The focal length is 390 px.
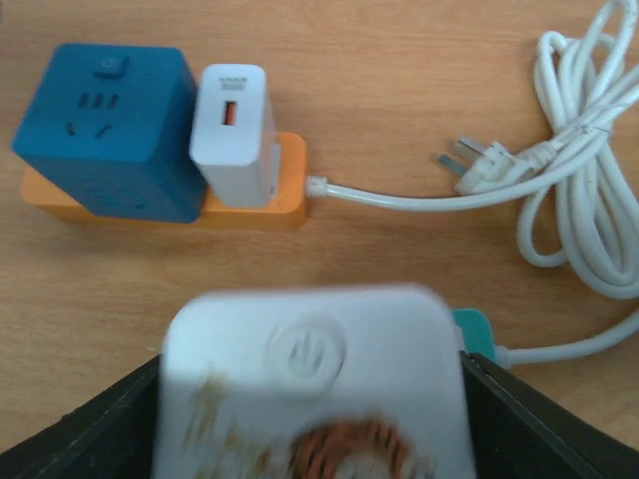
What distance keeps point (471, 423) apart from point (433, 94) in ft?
0.747

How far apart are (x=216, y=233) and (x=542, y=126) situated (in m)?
0.217

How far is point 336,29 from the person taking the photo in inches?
11.04

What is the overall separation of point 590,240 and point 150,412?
0.714 feet

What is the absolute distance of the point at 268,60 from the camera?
0.902 feet

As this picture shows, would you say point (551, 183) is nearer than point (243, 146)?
No

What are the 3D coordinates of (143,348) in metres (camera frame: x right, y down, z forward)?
(-0.097, 0.063, 0.219)

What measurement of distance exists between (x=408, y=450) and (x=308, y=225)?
0.173 metres

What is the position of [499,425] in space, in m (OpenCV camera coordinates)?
(0.034, 0.035, 0.072)

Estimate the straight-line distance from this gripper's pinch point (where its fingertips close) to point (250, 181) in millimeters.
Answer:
105

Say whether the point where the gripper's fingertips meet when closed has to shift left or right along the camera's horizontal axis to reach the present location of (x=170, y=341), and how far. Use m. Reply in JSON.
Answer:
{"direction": "left", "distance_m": 0.030}

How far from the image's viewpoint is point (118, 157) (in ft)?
0.491

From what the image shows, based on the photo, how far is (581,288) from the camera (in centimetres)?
21.8

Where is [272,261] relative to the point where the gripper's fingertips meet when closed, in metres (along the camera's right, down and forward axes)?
(-0.027, -0.019, 0.136)

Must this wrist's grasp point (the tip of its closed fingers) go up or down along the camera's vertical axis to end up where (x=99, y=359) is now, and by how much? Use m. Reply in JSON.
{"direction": "down", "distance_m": 0.035}

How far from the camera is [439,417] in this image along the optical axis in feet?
0.242

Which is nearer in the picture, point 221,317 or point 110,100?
point 221,317

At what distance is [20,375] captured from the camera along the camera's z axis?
217 mm

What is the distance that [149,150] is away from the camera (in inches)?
5.90

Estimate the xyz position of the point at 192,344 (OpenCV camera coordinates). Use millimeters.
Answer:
(-25, 22, 78)

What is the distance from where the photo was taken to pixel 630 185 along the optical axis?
236 mm

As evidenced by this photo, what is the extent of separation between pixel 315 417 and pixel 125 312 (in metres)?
0.189

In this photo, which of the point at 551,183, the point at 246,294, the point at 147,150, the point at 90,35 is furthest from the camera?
the point at 90,35

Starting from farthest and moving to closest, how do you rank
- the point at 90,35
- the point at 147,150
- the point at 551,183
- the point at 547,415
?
the point at 90,35 > the point at 551,183 > the point at 147,150 > the point at 547,415

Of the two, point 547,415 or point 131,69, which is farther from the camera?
point 131,69

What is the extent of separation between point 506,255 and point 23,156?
24.2 cm

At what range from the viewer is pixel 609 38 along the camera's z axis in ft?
0.786
